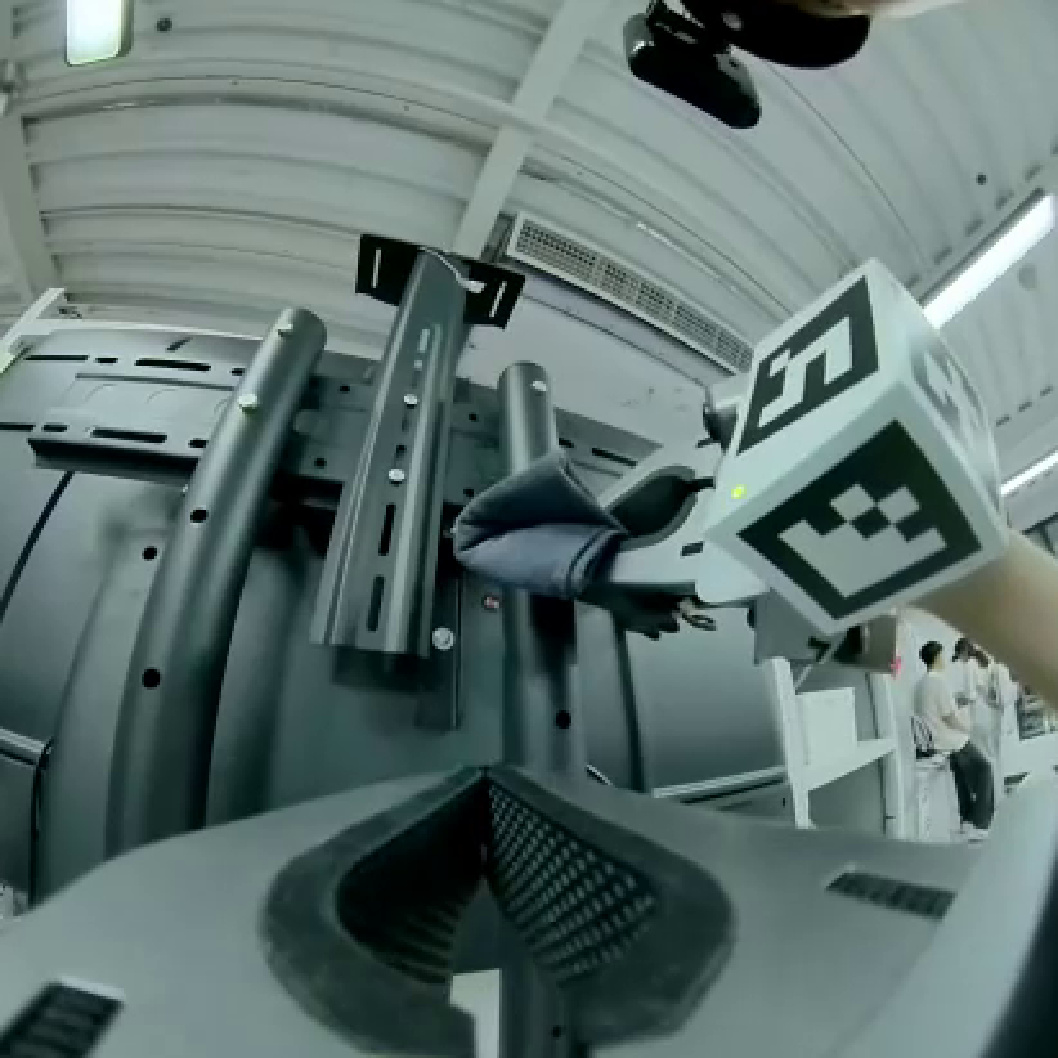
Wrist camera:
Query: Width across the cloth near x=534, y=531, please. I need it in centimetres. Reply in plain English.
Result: The breadth of the cloth near x=534, y=531 is about 6 centimeters.
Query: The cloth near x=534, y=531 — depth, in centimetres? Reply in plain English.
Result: The cloth near x=534, y=531 lies at roughly 18 centimeters from the camera.
